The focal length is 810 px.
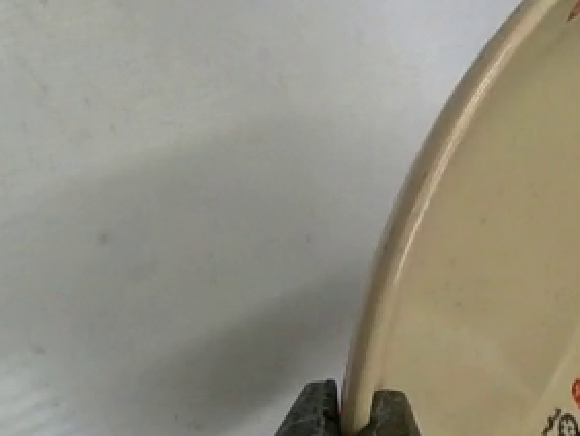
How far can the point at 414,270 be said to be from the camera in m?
0.15

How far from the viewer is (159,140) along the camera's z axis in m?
0.26

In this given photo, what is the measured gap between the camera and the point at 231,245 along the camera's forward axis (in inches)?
10.73

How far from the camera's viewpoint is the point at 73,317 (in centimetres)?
24.6

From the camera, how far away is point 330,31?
29.3 centimetres

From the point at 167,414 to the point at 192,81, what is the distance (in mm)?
106

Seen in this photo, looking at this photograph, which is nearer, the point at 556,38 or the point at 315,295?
the point at 556,38

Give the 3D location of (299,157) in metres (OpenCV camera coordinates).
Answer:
(0.004, -0.020, 0.286)

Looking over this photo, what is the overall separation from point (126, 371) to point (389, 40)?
15.2 cm

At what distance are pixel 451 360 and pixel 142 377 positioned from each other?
0.12 metres

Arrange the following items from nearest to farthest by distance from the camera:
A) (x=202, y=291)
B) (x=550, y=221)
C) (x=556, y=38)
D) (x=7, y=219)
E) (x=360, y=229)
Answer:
1. (x=556, y=38)
2. (x=550, y=221)
3. (x=7, y=219)
4. (x=202, y=291)
5. (x=360, y=229)

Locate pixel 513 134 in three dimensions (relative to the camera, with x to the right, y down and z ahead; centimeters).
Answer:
(4.5, -1.7, 16.0)

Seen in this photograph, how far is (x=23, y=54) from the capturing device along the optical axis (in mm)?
240

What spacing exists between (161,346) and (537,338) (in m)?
0.12

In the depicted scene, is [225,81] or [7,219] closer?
[7,219]

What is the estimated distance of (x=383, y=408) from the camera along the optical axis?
124 mm

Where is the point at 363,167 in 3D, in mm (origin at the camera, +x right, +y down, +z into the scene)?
(27, -18, 301)

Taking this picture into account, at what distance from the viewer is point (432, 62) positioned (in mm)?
317

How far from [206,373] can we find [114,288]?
0.04 metres

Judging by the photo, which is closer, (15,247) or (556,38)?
(556,38)

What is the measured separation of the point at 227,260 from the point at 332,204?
46mm

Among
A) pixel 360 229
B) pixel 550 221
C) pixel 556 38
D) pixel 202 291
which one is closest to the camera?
pixel 556 38

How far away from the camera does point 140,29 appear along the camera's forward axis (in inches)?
10.13
